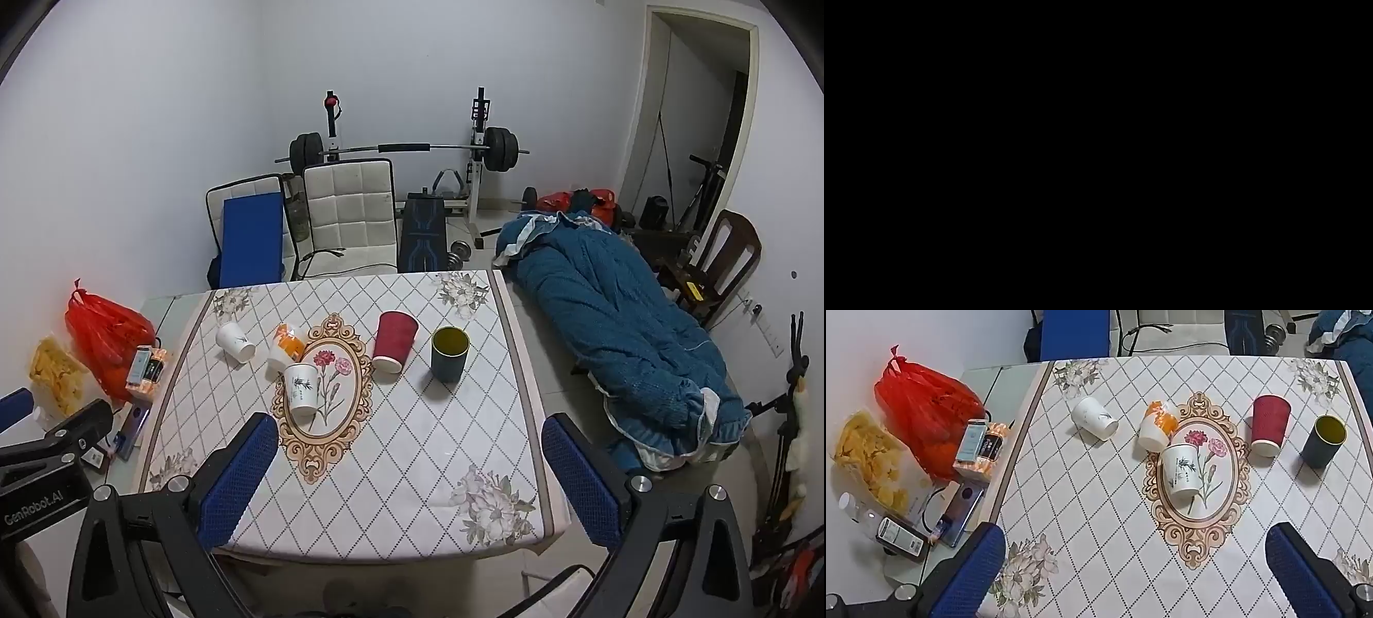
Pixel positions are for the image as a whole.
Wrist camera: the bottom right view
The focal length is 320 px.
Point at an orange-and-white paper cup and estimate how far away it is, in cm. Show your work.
Pixel: (1157, 425)
Edge pixels: (1146, 449), (1166, 410)
Apparent size = √((1166 − 1146)² + (449 − 410)²) = 44 px
Real size ≈ 9.0 cm
Distance from the camera = focal length × real size / apparent size = 320 × 9.0 / 44 = 65.5 cm
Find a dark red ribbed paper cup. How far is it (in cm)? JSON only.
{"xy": [1269, 425], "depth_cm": 59.9}
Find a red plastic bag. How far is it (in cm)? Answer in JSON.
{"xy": [924, 411], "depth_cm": 62.1}
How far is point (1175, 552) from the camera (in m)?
0.541
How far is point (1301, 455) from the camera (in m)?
0.621
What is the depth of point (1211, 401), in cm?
73.8
